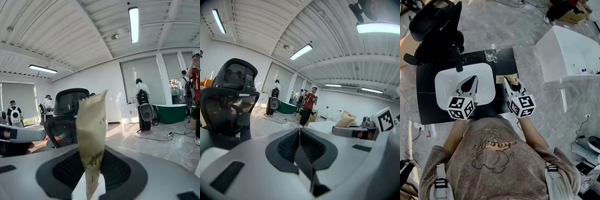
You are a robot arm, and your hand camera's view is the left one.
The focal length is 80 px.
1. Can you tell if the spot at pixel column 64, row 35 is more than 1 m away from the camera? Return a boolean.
True
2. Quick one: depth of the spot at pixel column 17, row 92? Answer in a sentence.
The scene depth at the spot at pixel column 17, row 92 is 2.92 m.
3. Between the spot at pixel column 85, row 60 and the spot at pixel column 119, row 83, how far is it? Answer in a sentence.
The straight-line distance between the spot at pixel column 119, row 83 and the spot at pixel column 85, row 60 is 1.72 m.
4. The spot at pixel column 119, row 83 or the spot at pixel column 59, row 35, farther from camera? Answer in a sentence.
Of the spot at pixel column 119, row 83 and the spot at pixel column 59, row 35, the more remote from the camera is the spot at pixel column 119, row 83.
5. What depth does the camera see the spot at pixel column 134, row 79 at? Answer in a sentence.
From where the picture was taken, the spot at pixel column 134, row 79 is about 3.24 m away.
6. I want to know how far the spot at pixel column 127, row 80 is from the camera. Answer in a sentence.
The spot at pixel column 127, row 80 has a depth from the camera of 3.33 m.
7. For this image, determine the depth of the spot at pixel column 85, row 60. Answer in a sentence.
The estimated depth of the spot at pixel column 85, row 60 from the camera is 3.39 m.
